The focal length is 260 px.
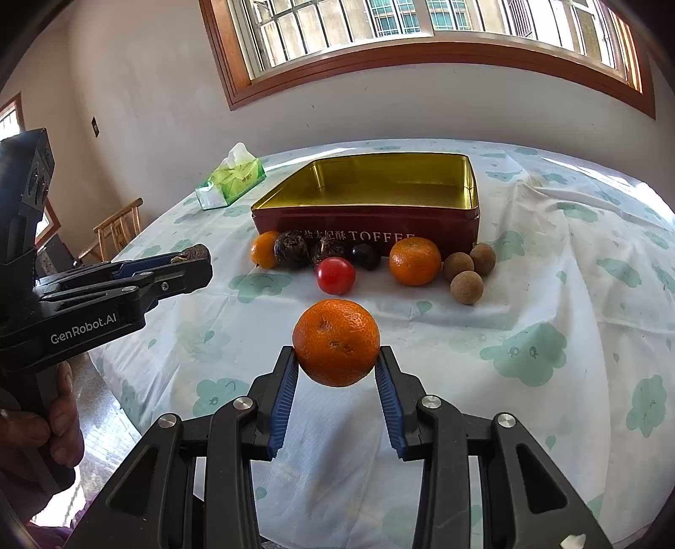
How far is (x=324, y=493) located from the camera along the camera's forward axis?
10.3 cm

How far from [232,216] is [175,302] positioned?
0.21 meters

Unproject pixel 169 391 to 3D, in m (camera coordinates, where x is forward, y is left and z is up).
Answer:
(0.168, 0.137, -0.085)

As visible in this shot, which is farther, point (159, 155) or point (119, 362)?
point (159, 155)

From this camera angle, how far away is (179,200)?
136.1 cm

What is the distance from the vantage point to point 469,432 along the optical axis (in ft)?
0.21

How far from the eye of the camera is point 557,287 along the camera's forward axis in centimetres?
14.8

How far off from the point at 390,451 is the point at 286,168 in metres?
0.60

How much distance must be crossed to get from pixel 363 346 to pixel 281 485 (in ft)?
0.31

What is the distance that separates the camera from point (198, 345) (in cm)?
20.3

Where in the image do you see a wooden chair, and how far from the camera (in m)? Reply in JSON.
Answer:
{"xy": [116, 230], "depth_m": 0.981}

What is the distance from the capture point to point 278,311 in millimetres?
211

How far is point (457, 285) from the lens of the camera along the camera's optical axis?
0.564ft

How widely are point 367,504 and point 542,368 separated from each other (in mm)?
127

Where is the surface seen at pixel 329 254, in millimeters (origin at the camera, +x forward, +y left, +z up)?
(225, 7, 29)

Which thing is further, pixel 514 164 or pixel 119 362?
pixel 514 164

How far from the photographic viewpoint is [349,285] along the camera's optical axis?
0.20 metres

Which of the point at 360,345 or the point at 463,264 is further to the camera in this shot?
the point at 463,264
